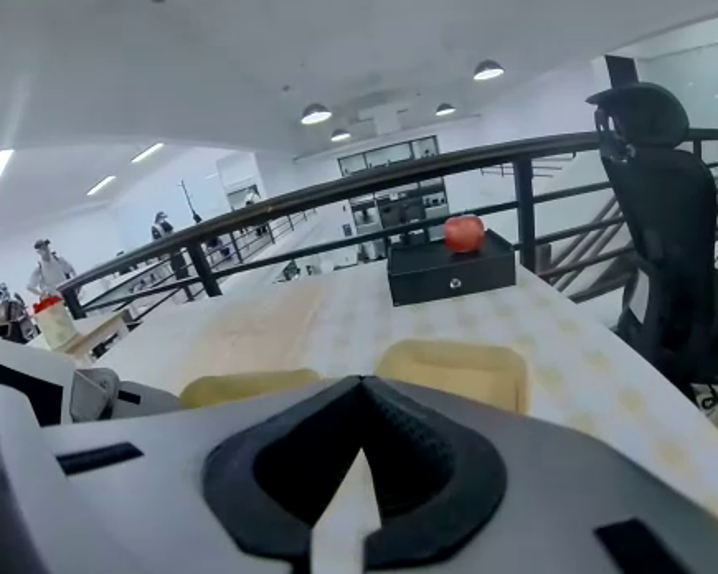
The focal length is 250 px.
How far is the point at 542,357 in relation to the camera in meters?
0.281

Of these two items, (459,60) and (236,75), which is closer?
(236,75)

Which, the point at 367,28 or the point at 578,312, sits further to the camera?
the point at 367,28

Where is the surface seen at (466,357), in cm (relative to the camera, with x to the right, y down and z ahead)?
(13.2, 8.9, 29.4)

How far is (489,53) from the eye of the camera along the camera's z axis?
10.842 feet

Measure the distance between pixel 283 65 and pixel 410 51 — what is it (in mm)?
2352

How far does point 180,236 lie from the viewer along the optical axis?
95.9 cm

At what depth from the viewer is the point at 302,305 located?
600 millimetres

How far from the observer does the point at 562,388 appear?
0.232m

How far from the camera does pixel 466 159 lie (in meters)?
0.762

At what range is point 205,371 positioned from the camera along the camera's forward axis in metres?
0.435

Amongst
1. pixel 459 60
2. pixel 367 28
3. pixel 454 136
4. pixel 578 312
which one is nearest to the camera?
pixel 578 312

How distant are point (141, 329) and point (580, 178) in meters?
3.686

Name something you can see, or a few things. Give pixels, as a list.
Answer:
- office chair [674, 248]

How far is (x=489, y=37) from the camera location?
2858 millimetres

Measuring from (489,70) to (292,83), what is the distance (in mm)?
3491

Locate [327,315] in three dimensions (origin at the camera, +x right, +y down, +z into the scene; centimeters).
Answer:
(-6.7, 6.2, 53.1)

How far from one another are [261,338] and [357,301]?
22.1 centimetres
